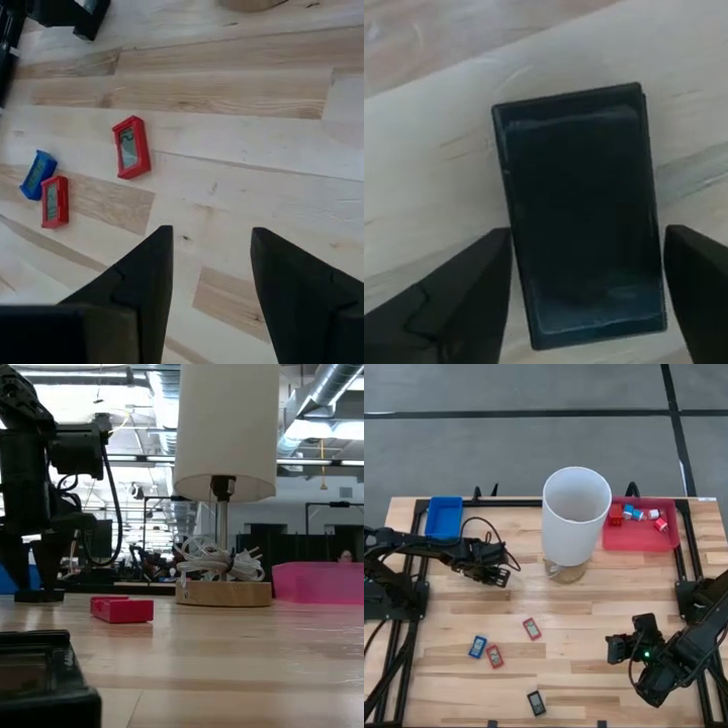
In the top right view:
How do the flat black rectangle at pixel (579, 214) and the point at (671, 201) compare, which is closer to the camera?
The flat black rectangle at pixel (579, 214).
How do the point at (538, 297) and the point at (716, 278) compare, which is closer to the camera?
The point at (716, 278).
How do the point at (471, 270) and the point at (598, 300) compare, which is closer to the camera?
The point at (471, 270).
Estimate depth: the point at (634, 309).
Maybe 107mm.
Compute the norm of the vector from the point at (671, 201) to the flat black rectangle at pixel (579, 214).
About 35mm apart.
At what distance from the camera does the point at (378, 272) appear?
123mm.
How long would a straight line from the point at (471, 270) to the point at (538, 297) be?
The distance is about 30mm.
